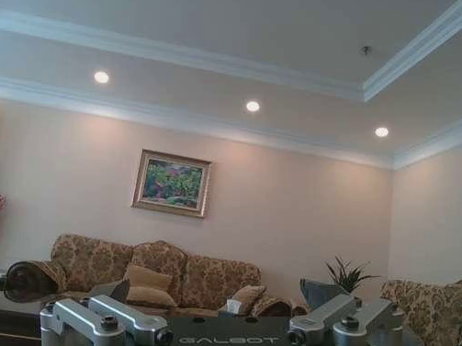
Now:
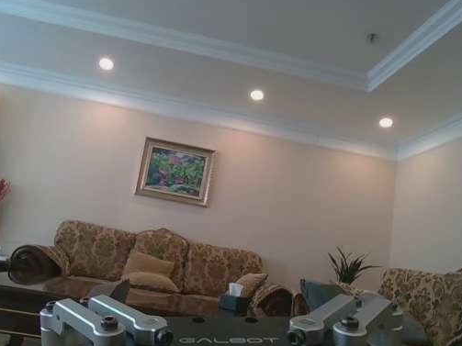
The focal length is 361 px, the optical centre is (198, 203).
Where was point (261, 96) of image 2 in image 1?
[257, 108]
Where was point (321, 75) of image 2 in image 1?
[316, 87]
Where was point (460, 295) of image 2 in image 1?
[460, 308]
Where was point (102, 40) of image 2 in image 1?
[97, 55]
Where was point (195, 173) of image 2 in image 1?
[192, 185]
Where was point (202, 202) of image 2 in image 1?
[199, 213]
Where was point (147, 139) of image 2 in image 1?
[143, 151]
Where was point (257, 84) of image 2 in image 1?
[253, 96]
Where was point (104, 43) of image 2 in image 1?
[99, 57]
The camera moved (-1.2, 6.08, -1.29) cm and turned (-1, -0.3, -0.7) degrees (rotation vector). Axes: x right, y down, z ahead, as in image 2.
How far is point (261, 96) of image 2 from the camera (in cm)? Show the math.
Match in image 1: (257, 108)
Lens distortion: small
Without the rotation = (257, 108) rotated by (1, 0.3, 0.7) degrees = (260, 102)
Shift in y = 102 − 96 = 6 px, too small to triangulate
Depth ≈ 372.1 cm
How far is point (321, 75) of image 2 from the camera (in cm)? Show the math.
Match in image 1: (316, 87)
Lens distortion: small
Without the rotation = (316, 87) rotated by (1, 0.3, 0.7) degrees = (320, 81)
Shift in y = 81 − 75 = 6 px, too small to triangulate
Depth ≈ 321.6 cm
